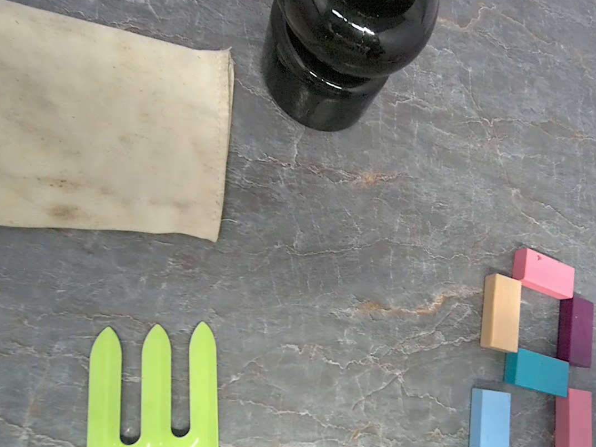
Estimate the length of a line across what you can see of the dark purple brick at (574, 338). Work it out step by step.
Physical size ≈ 6.3 cm
Edges: (573, 366), (578, 295)
Size in pixels = √((578 - 573)² + (366 - 295)²) = 71 px
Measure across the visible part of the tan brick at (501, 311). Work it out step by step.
Physical size ≈ 6.0 cm
Edges: (499, 350), (503, 275)
Size in pixels = √((503 - 499)² + (350 - 275)²) = 75 px
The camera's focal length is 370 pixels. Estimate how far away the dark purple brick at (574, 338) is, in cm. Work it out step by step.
Depth = focal length × physical size / size in pixels = 370 × 6.3 / 71 = 32.8 cm
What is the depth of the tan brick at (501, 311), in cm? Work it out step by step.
Depth = focal length × physical size / size in pixels = 370 × 6.0 / 75 = 29.6 cm
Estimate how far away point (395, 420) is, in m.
0.284
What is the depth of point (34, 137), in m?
0.218
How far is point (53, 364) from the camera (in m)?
0.213
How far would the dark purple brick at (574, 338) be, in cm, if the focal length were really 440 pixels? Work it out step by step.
Depth = focal length × physical size / size in pixels = 440 × 6.3 / 71 = 39.0 cm
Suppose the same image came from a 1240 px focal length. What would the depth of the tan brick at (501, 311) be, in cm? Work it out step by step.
Depth = focal length × physical size / size in pixels = 1240 × 6.0 / 75 = 99.2 cm
